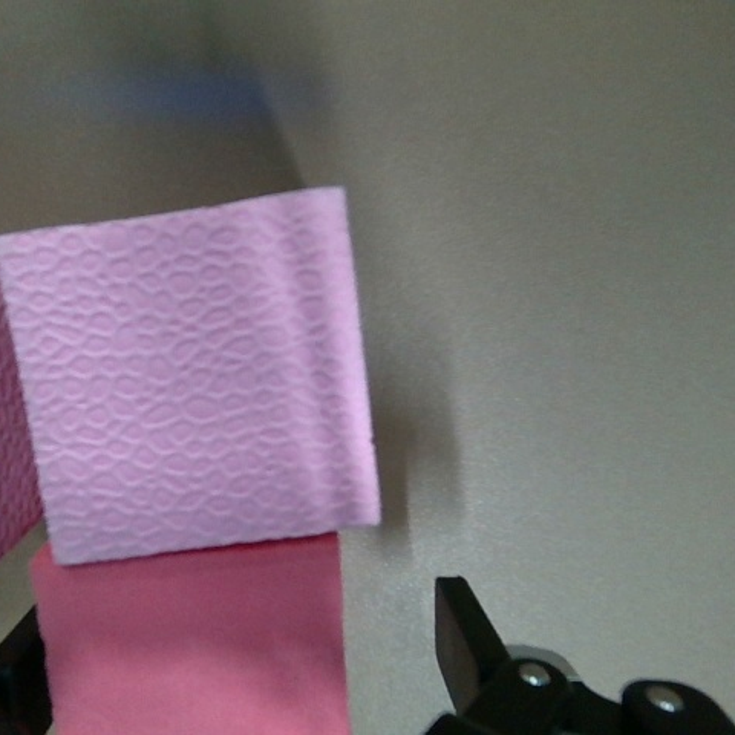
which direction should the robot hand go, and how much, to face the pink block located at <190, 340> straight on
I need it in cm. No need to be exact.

Just 1 cm left and 7 cm up.

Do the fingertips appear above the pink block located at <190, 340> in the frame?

No.

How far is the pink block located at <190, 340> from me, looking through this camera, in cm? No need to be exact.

10 cm or so.

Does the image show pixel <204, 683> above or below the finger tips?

In the image, pixel <204, 683> is below the finger tips.

